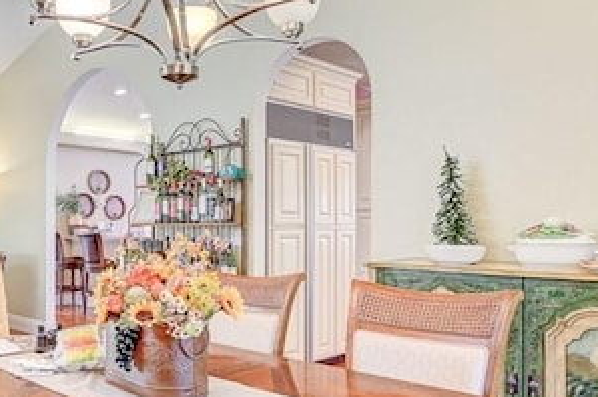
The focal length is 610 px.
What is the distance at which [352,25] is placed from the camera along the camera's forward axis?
3888 mm

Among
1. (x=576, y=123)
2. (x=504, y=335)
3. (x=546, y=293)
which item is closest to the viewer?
(x=504, y=335)

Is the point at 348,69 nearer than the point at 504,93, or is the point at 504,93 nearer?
the point at 504,93

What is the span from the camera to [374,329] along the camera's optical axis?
6.66ft

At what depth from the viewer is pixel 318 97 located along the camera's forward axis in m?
5.44

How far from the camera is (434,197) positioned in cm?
359

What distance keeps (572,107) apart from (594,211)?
0.50 m

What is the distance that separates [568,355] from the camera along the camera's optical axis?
264 centimetres

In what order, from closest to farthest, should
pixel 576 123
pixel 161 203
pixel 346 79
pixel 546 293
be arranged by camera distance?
pixel 546 293
pixel 576 123
pixel 161 203
pixel 346 79

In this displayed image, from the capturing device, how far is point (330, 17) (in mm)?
3955

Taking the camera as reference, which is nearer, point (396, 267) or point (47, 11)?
point (47, 11)

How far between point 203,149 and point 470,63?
1930mm

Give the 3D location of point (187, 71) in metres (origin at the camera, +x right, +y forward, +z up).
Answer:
(-0.43, 2.30, 0.48)

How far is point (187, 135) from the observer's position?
4.69 metres

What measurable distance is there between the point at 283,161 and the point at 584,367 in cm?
266

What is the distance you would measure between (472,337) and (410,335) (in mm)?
181

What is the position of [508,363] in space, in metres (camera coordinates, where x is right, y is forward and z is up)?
(0.84, 2.74, -0.69)

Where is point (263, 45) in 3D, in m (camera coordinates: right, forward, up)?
(-0.27, 4.27, 1.04)

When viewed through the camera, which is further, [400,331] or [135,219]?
[135,219]

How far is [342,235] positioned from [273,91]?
155 centimetres

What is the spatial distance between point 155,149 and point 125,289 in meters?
3.43

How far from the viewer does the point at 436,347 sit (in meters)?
1.89

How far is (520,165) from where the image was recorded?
336 centimetres
